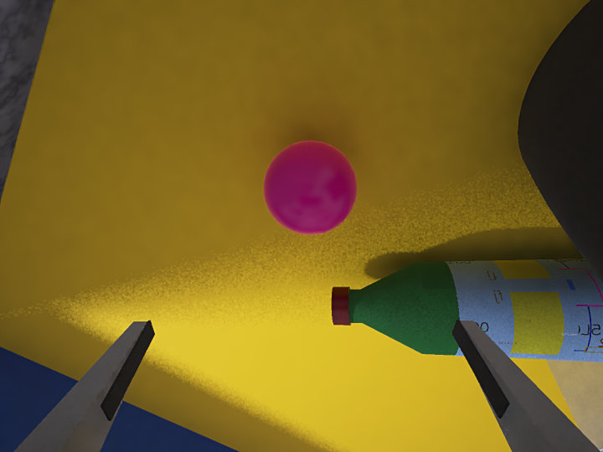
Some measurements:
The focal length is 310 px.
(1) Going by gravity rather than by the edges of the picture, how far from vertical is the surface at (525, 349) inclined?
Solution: Approx. 88°.
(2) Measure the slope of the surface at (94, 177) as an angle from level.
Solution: Approx. 0°.
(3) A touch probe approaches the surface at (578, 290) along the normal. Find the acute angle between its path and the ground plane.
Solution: Approx. 20°.
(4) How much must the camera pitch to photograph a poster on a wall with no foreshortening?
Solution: Approx. 51°.
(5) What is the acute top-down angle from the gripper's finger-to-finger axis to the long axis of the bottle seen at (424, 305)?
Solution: Approx. 11°.
